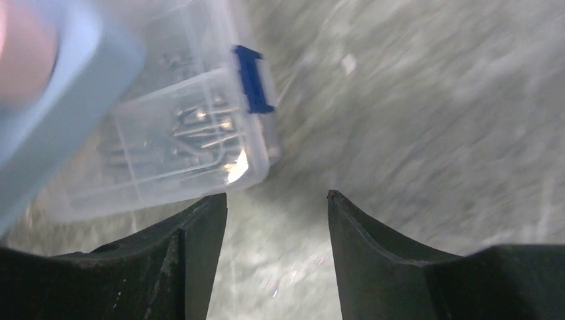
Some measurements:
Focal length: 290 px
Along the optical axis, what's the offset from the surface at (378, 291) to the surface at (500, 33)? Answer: Close to 2 in.
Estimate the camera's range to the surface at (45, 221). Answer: The camera is 9 in from the surface at (45, 221).
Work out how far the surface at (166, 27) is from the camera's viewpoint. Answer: About 6 in from the camera.
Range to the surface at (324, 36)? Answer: I'd estimate 6 in.
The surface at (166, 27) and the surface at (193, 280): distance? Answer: Approximately 5 in.
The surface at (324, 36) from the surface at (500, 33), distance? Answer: Around 3 in.
